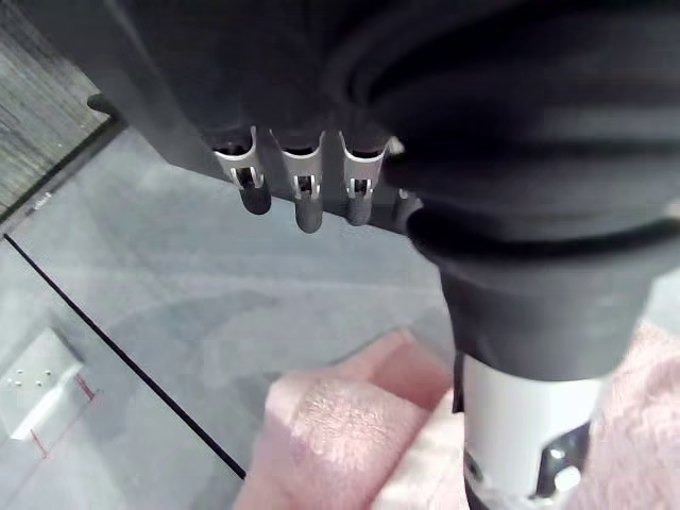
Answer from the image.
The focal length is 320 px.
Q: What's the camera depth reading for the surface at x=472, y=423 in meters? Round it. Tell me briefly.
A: The surface at x=472, y=423 lies at roughly 0.07 m from the camera.
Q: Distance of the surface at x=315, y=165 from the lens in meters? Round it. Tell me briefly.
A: Looking through the camera, the surface at x=315, y=165 is about 0.14 m away.
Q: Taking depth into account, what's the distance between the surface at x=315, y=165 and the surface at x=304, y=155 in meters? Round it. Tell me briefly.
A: Taking depth into account, the surface at x=315, y=165 and the surface at x=304, y=155 are 0.01 m apart.
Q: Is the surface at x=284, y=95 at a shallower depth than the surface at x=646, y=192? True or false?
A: false
